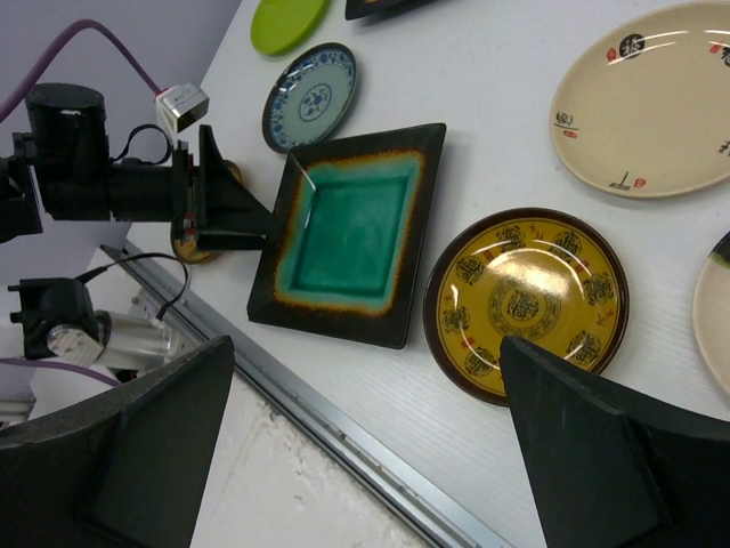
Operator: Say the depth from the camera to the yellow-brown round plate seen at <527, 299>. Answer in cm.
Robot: 34 centimetres
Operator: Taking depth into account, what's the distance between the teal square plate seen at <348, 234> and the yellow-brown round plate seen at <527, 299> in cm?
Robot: 19 centimetres
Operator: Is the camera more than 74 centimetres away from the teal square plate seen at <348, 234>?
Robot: nope
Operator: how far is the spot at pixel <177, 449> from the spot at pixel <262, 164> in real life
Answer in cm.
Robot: 52 centimetres
